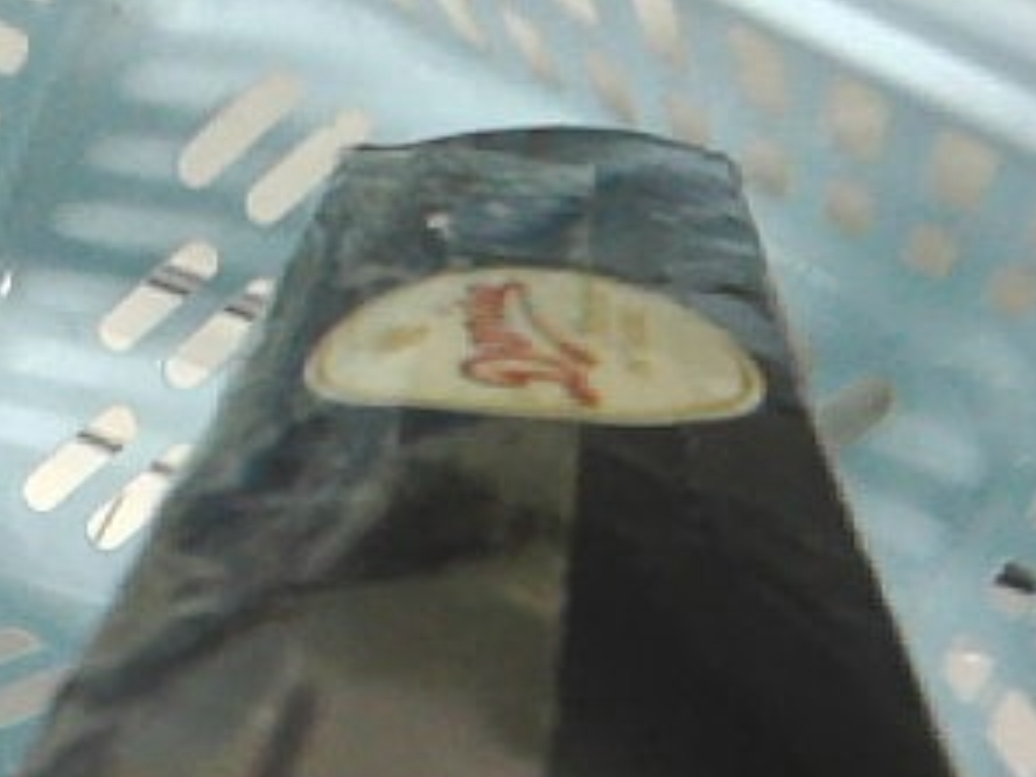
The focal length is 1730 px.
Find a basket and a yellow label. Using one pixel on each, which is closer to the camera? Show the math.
Basket: pixel (19, 54), depth ~ 35.5 cm
Yellow label: pixel (484, 341), depth ~ 12.6 cm
Depths: 12.6 < 35.5
Answer: yellow label
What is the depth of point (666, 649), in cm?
9.1
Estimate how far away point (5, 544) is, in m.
0.378
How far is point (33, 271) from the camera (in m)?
0.375
